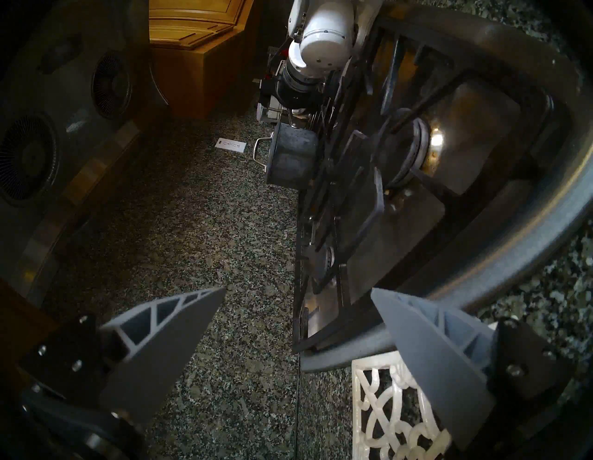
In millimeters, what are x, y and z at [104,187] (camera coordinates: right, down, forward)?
(-551, -126, 572)

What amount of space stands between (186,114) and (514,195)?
113.2 centimetres

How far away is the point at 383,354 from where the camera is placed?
172 millimetres

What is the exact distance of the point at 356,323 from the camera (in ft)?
0.741

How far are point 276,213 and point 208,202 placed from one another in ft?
0.690

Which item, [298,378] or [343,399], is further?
[298,378]

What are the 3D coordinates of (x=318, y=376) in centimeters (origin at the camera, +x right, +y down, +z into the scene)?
(3.7, 23.7, 34.9)

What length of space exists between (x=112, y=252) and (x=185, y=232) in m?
0.187

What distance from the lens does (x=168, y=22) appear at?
1.013 metres

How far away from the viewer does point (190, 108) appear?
0.902 metres

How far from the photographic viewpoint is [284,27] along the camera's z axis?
63.25 inches

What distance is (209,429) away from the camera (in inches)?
13.71

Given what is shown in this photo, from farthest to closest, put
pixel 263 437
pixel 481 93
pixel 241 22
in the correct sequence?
1. pixel 241 22
2. pixel 263 437
3. pixel 481 93

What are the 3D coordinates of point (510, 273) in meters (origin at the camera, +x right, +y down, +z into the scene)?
(0.115, 0.023, 0.102)

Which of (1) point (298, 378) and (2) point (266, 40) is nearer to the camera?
(1) point (298, 378)

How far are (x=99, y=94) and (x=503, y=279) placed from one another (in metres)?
0.904

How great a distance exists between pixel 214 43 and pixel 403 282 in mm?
1187

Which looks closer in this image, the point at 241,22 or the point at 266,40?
the point at 241,22

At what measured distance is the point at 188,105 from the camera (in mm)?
891

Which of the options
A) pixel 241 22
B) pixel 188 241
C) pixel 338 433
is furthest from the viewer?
pixel 241 22

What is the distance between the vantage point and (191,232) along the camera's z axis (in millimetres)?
593

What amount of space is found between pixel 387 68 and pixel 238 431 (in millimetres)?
614

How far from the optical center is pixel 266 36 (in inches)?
65.55
